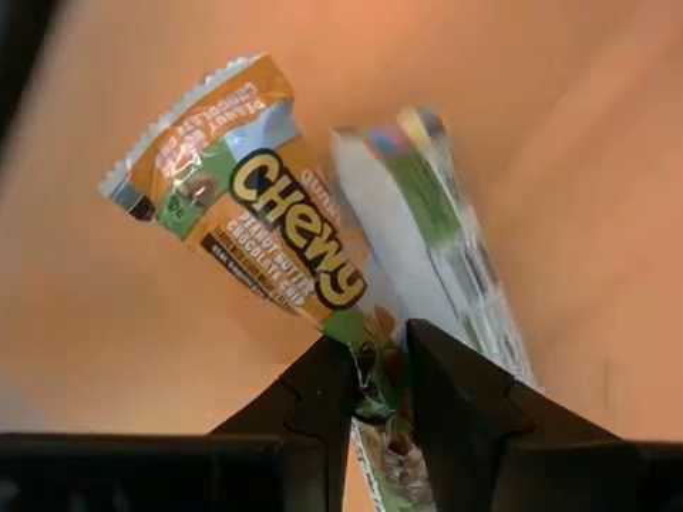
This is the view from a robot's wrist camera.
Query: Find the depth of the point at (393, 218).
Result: 5.0 in
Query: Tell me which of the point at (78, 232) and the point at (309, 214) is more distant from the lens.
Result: the point at (78, 232)
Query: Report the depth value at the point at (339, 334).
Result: 3.6 in
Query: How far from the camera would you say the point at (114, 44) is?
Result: 6.0 in
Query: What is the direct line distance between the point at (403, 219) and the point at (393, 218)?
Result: 0.1 in
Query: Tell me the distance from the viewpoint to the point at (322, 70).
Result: 5.6 in
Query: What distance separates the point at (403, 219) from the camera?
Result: 5.0 in
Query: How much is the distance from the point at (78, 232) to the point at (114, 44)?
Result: 2.7 in
